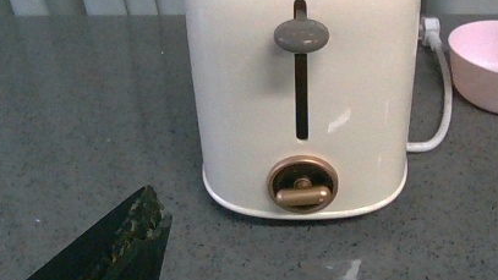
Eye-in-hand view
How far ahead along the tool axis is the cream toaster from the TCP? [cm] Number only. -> 11.6
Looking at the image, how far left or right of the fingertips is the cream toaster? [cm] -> left: 1.2
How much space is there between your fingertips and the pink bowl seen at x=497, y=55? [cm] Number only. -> 42.4
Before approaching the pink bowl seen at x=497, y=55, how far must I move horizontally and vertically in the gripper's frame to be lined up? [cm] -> right: 17.5; down: 14.3
